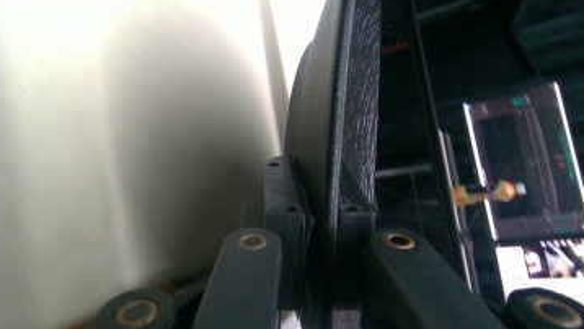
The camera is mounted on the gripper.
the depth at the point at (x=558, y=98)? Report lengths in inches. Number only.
59.3
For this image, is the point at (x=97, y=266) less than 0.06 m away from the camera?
Nope.
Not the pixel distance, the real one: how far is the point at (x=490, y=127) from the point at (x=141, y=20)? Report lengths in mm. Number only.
1703
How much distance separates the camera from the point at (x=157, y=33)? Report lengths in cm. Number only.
17.8
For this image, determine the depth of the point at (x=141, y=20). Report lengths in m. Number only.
0.170
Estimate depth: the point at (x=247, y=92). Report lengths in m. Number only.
0.250
